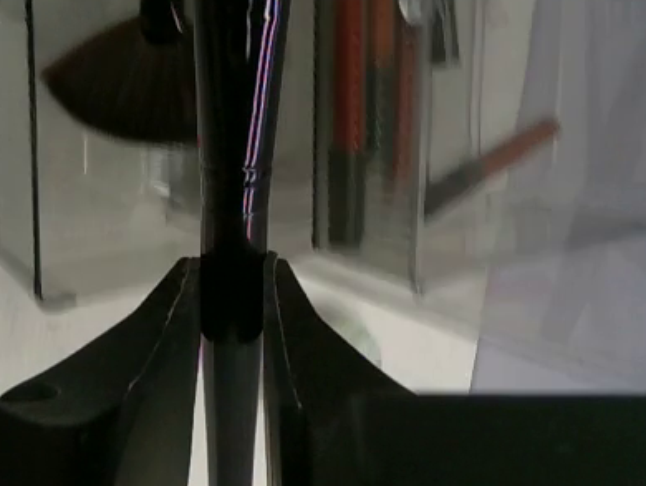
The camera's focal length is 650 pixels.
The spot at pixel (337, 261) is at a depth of 24.3 cm.
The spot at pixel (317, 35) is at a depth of 23.5 cm.
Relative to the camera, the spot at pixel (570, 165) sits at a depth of 32.8 cm.
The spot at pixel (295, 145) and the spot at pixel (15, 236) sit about 13.1 cm from each other.
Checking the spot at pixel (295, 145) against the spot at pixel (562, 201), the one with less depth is the spot at pixel (295, 145).
